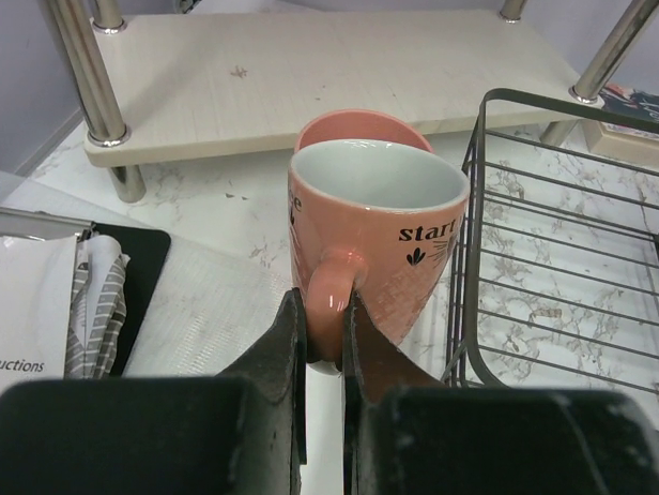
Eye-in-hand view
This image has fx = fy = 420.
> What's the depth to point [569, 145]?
around 0.493 meters
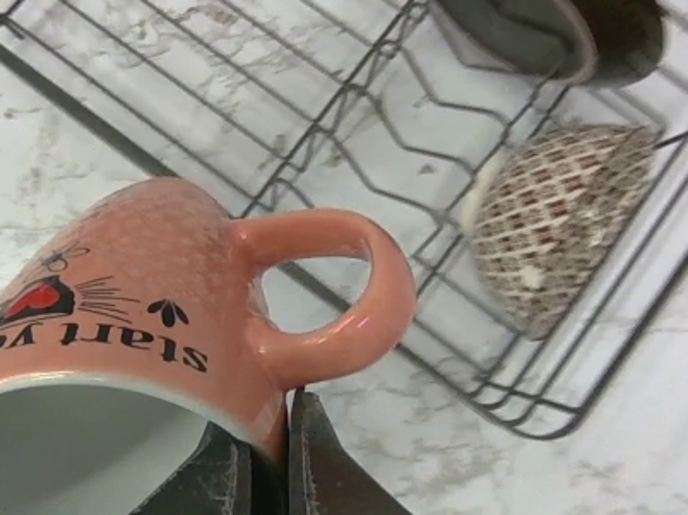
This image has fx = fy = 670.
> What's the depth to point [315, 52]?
around 0.442 meters
